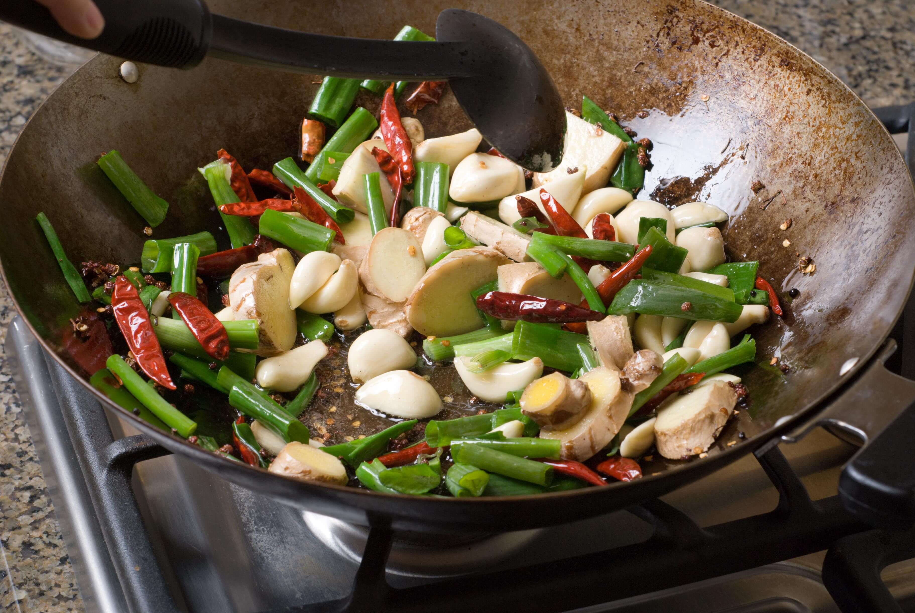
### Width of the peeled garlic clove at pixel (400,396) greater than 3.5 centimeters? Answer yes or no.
No.

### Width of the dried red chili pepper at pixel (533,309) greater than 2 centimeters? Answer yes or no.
No.

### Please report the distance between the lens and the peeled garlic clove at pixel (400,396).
36.0 centimeters.

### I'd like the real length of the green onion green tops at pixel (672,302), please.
4.7 centimeters.

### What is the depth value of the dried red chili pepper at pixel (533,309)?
37.0 centimeters.

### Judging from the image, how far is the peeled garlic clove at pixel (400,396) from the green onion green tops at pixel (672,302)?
10.7 centimeters.

